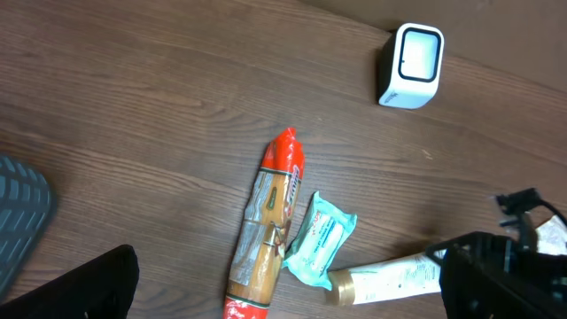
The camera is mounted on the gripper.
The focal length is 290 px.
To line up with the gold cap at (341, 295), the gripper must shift right.
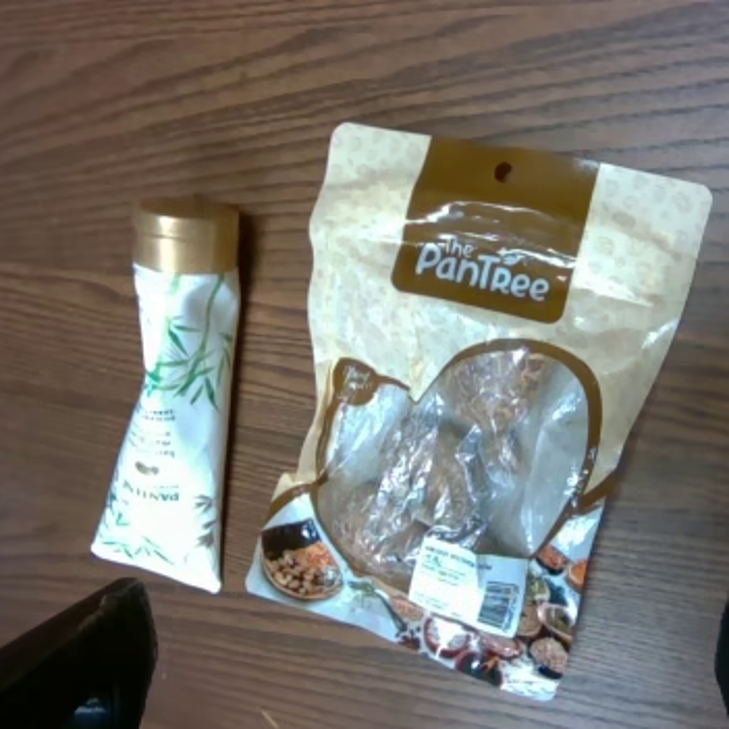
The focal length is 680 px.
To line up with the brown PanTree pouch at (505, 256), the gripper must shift right.
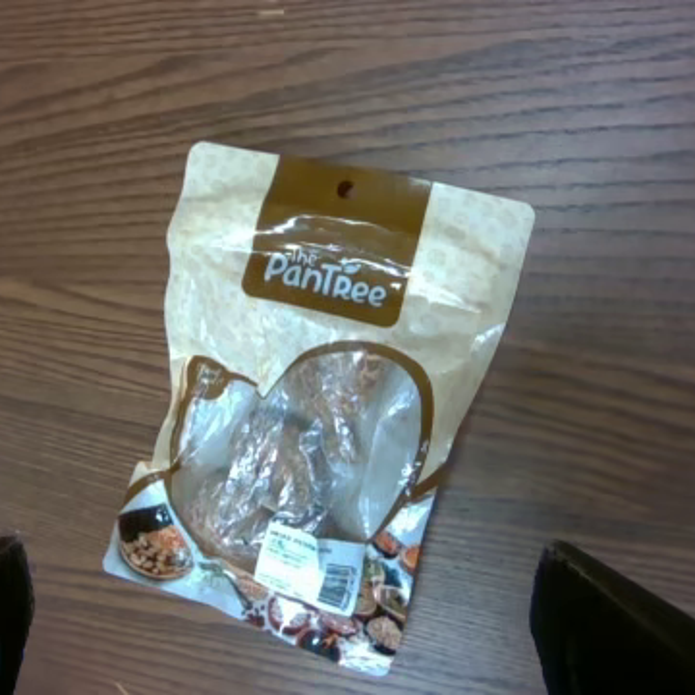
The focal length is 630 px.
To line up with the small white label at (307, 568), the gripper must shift right.
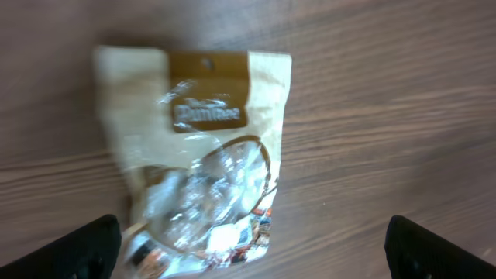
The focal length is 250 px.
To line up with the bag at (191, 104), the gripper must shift left.
